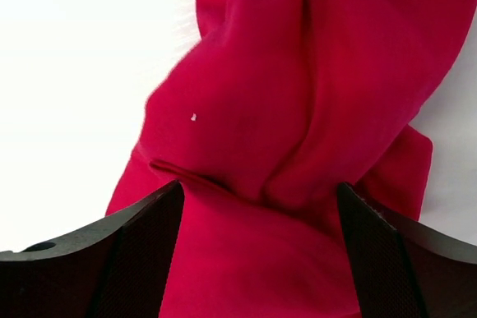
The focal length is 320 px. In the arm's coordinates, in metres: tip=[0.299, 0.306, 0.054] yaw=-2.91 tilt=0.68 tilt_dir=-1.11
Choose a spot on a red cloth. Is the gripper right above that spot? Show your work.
Red cloth: at (324, 50)
Where the gripper would land: (258, 187)
Offset right in the image ≈ 0.028 m
Offset up in the image ≈ 0.060 m
Image right, in the arm's axes = (cos(yaw), sin(yaw)) = (cos(-2.91), sin(-2.91)) = (-0.973, -0.230)
Image up, in the arm's axes = (-sin(yaw), cos(yaw)) = (0.230, -0.973)
Move = offset right × image right + offset up × image up = 0.028 × (-0.973, -0.230) + 0.060 × (0.230, -0.973) = (-0.013, -0.065) m
Goal = tip + move = (0.299, 0.306) + (-0.013, -0.065) = (0.286, 0.241) m
Distance to move = √((-0.013)² + (-0.065)²) = 0.066 m
Lined up (within 0.02 m)? 0.066 ≥ 0.02, so no
